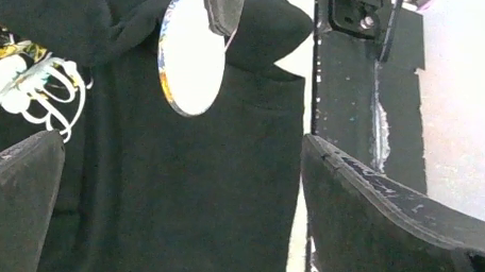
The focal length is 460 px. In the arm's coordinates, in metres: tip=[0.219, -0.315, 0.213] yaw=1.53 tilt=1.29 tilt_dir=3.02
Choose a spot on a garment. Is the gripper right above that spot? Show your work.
Garment: pixel (164, 259)
Going straight down, the gripper lands at: (112, 214)
Gap right in the picture ~ 0.040 m
Gap up in the picture ~ -0.027 m
Picture right, in the arm's axes = (cos(yaw), sin(yaw)) = (cos(1.53), sin(1.53)) = (0.041, 0.999)
Picture up, in the arm's axes = (-sin(yaw), cos(yaw)) = (-0.999, 0.041)
Move = gap right * picture right + gap up * picture up = 0.040 * (0.041, 0.999) + (-0.027) * (-0.999, 0.041) = (0.029, 0.039) m
New position = tip + move = (0.219, -0.315) + (0.029, 0.039) = (0.248, -0.276) m
Length of the move = sqrt(0.029**2 + 0.039**2) = 0.049 m
Lined up (within 0.02 m)? 0.049 >= 0.02, so no
